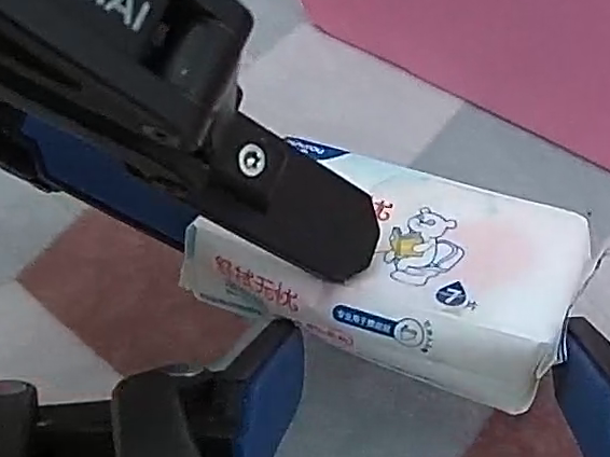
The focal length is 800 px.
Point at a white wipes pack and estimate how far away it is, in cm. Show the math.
Location: (475, 276)
Edge pixels: (352, 351), (418, 171)
Size in pixels = sqrt((418 - 352)**2 + (351 - 171)**2) = 192 px
Physical size ~ 3.4 cm
Depth = focal length * physical size / size in pixels = 800 * 3.4 / 192 = 14.2 cm
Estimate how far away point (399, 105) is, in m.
0.259
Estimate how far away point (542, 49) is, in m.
0.214
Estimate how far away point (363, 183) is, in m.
0.141
